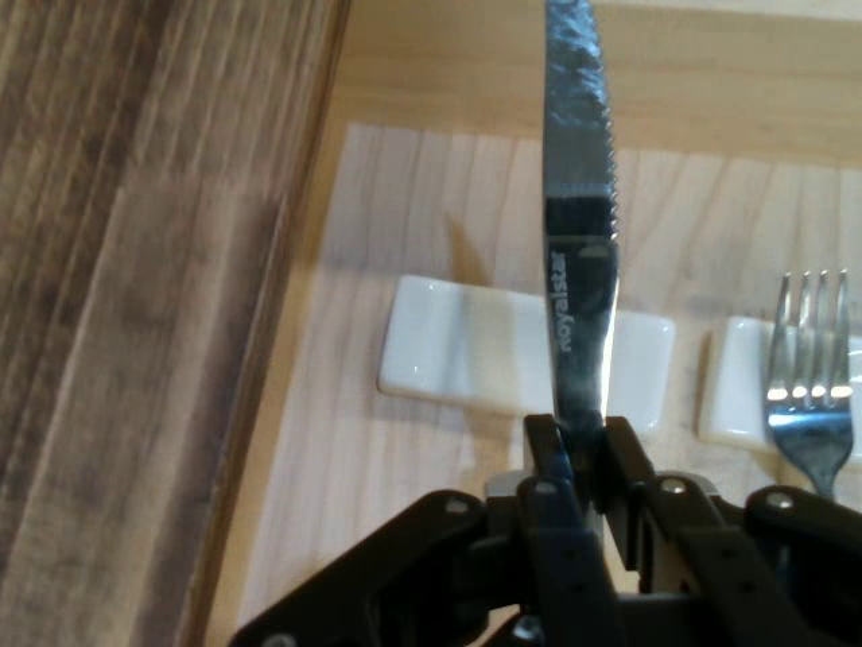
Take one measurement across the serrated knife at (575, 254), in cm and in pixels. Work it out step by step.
True size: about 1.4 cm
Edges: (546, 255), (617, 253)
Apparent size = sqrt((617 - 546)^2 + (255 - 253)^2) = 71 px
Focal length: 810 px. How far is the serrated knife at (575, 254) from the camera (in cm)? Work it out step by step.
Depth = focal length * true size / apparent size = 810 * 1.4 / 71 = 16.0 cm
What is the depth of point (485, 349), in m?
0.299
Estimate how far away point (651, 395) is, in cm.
28.8
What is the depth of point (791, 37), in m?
0.256
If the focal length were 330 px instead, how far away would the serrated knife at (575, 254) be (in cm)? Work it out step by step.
Depth = focal length * true size / apparent size = 330 * 1.4 / 71 = 6.5 cm
